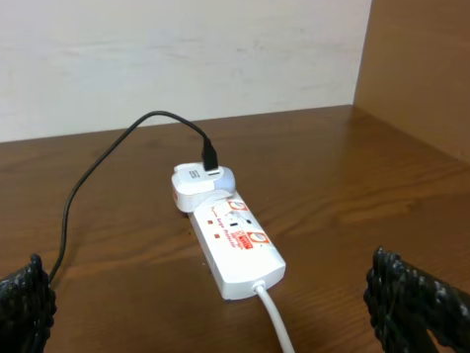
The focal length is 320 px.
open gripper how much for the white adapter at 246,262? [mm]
64 mm
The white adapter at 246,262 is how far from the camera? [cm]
29.0 cm
